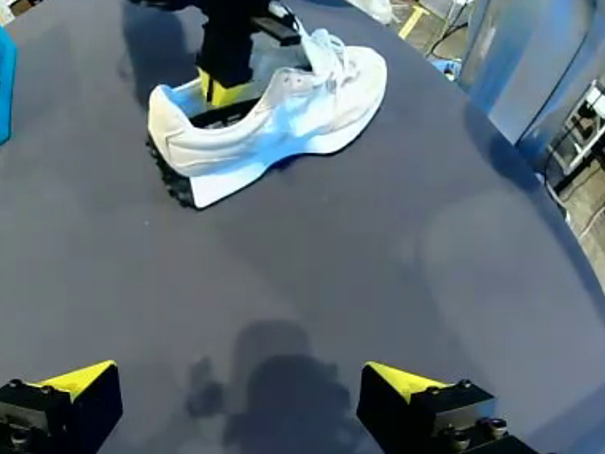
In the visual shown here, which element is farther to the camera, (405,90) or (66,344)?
(405,90)

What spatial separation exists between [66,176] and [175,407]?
1.007ft

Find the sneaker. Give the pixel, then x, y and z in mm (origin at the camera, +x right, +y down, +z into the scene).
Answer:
[287,121], at (-12, -95, 296)

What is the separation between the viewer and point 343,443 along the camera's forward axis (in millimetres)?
244

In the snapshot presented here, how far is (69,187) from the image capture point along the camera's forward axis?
33.4 centimetres

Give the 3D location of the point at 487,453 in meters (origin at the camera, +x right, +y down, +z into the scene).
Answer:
(0.045, 0.049, 0.055)

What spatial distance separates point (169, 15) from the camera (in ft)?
1.647

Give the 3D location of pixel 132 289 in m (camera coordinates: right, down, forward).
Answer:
(-0.161, 0.060, 0.289)

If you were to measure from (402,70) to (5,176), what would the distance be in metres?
0.598

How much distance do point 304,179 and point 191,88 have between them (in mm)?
147

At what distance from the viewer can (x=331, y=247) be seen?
32.0cm

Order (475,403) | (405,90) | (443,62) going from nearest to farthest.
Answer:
(475,403) < (405,90) < (443,62)

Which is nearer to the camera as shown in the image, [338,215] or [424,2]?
[338,215]

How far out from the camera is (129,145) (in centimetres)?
36.3

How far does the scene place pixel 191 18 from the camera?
49.3 centimetres

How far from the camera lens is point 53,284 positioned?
11.12 inches

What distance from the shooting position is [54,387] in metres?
0.064

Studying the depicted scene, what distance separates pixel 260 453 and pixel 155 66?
51.3 cm
